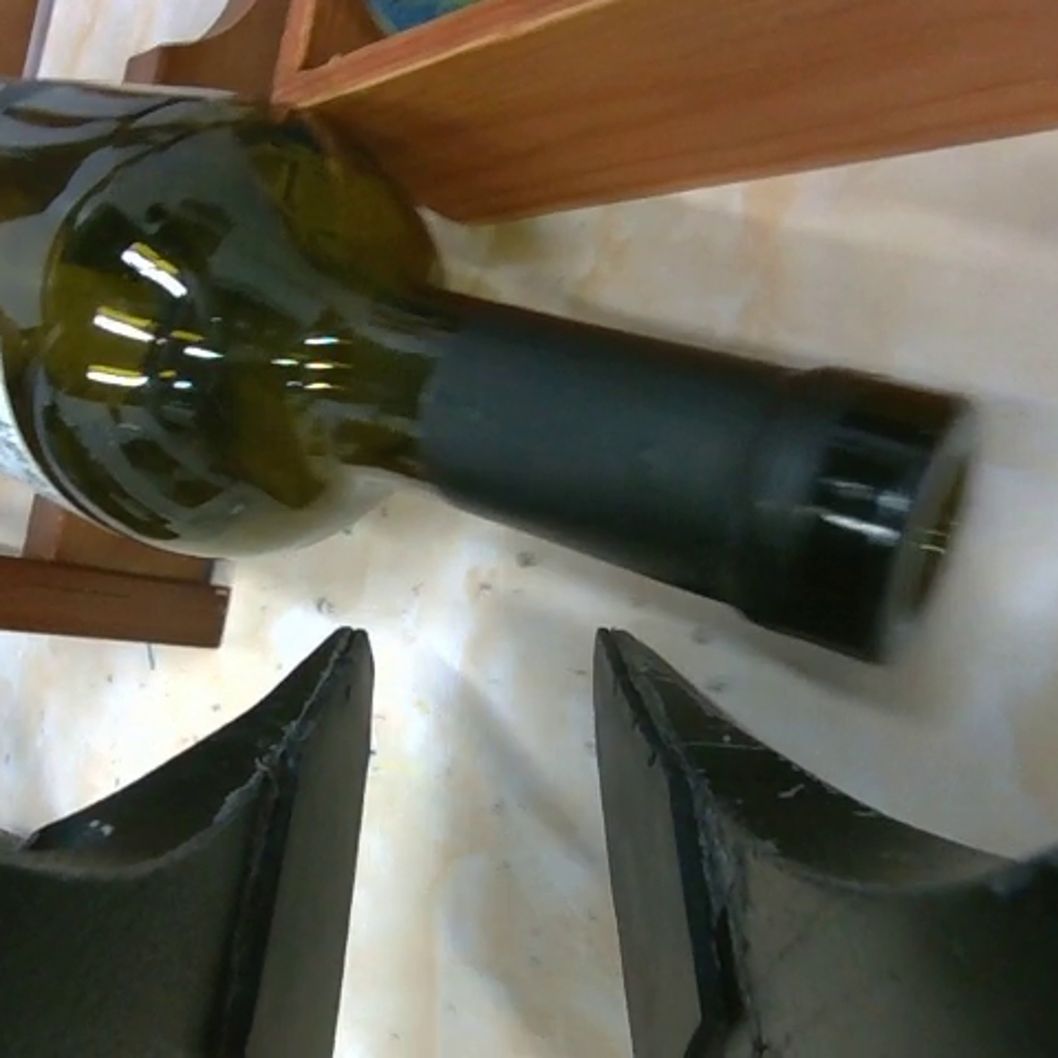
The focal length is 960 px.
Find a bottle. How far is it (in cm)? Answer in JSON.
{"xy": [104, 274], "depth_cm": 12.7}
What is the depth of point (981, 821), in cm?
11.3
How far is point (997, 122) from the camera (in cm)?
11.9
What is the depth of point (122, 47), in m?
0.34
